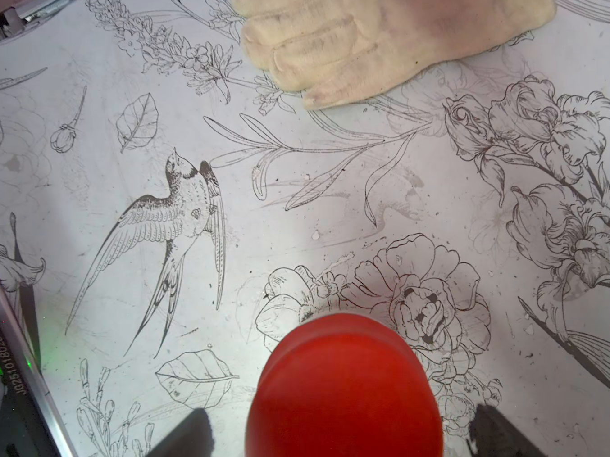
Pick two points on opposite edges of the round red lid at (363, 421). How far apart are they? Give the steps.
Physical size ~ 6.4 cm
Edges: (247, 421), (441, 421)
Size in pixels = 441 - 247 = 194 px
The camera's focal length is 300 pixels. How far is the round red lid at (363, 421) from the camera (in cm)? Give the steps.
Depth = focal length * physical size / size in pixels = 300 * 6.4 / 194 = 9.9 cm
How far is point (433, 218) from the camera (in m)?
0.239
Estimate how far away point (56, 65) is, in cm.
25.1
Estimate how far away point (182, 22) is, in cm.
25.6
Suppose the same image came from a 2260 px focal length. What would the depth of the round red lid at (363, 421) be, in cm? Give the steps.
Depth = focal length * physical size / size in pixels = 2260 * 6.4 / 194 = 74.6 cm
